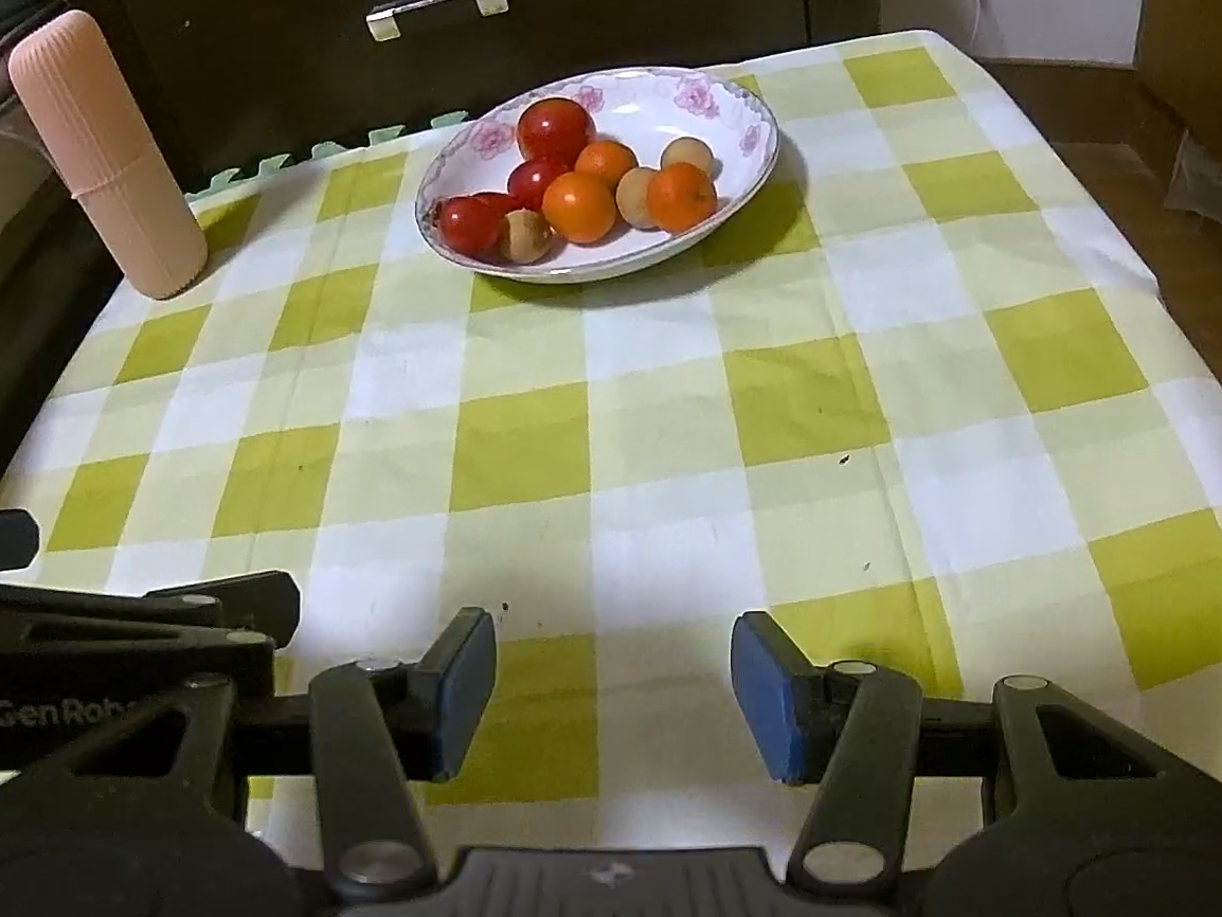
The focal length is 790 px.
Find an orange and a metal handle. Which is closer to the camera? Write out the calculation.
Orange: at (577, 199), depth ≈ 35.2 cm
Metal handle: at (435, 9), depth ≈ 42.3 cm
Depths: 35.2 < 42.3
Answer: orange
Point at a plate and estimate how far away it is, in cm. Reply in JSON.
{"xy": [642, 108], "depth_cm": 42.1}
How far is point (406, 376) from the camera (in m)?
0.35
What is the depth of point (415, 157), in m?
0.47
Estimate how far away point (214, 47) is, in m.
0.45
